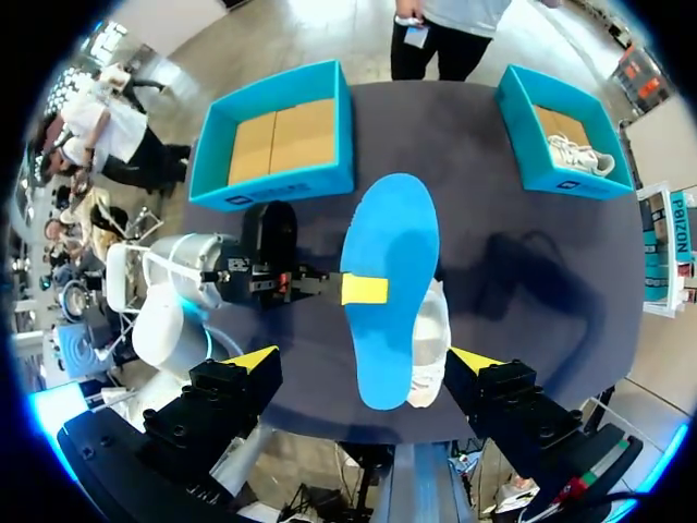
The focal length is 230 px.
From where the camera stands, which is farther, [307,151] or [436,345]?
[307,151]

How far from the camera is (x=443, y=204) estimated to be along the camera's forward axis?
461 millimetres

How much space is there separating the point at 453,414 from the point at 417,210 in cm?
52.0

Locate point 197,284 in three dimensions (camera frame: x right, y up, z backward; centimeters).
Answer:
(-18.7, -1.9, -20.9)

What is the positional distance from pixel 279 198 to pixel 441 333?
45.0cm

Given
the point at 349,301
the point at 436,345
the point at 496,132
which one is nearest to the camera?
the point at 349,301

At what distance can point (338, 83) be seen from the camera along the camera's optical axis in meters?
0.349

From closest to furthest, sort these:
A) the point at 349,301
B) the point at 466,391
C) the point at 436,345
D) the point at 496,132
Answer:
the point at 466,391, the point at 349,301, the point at 436,345, the point at 496,132

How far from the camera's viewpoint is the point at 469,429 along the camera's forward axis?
449 millimetres

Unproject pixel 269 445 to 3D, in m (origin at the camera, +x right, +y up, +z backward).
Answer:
(-0.806, -1.514, -1.401)

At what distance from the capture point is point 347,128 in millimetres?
438

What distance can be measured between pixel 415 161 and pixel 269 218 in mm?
384

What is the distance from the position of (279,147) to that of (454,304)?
1.873ft

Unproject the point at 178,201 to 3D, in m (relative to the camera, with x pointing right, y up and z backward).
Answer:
(-1.681, 0.605, -1.505)

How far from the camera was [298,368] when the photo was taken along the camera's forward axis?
1.685 ft

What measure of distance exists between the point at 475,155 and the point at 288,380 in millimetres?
723

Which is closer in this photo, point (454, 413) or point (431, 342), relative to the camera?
point (431, 342)

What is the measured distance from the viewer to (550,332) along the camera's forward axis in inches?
16.54

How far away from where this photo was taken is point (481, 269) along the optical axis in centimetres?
45.0

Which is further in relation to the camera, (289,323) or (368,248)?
(289,323)

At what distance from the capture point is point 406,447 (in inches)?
29.52

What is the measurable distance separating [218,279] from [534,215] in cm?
61.3

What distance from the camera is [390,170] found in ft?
1.563
